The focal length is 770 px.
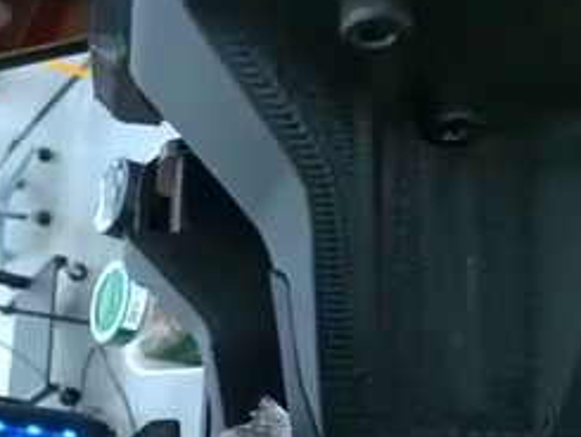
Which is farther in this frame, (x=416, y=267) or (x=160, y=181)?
(x=160, y=181)

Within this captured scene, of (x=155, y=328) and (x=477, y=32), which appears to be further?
(x=155, y=328)

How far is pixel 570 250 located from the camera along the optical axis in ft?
0.221

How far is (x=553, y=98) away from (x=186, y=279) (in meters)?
0.082

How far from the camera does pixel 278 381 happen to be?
5.00 inches

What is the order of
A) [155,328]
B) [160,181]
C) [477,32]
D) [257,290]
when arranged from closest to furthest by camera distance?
[477,32] < [257,290] < [160,181] < [155,328]

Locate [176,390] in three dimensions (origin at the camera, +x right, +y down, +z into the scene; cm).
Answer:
(-34.2, 51.5, 224.2)

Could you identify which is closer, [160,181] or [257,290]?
[257,290]

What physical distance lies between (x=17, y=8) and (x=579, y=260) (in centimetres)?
8.8

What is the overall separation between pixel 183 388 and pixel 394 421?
2.233m

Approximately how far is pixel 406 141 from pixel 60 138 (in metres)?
3.778

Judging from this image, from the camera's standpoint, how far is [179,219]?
0.466ft

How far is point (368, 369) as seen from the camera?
0.215 feet

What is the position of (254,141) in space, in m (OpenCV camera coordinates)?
(-0.003, -0.006, 0.066)

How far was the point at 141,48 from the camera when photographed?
7.0 centimetres

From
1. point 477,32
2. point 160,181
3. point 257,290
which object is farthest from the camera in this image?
point 160,181

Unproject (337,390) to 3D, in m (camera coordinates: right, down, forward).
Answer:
(0.004, 0.015, 0.065)

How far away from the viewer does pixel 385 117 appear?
64 mm

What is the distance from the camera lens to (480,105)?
0.064 meters

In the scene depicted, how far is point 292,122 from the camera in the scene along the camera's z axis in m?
0.063

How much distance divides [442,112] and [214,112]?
19mm

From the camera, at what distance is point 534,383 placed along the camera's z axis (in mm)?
67
